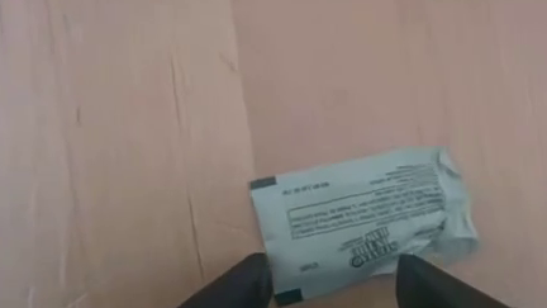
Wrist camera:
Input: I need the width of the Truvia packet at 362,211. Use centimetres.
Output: Around 3.1 cm, I'd say.
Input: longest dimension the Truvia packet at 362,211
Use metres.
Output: It's 0.056 m long.
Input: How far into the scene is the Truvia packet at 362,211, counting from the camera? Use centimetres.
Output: The Truvia packet at 362,211 sits about 10.9 cm away.
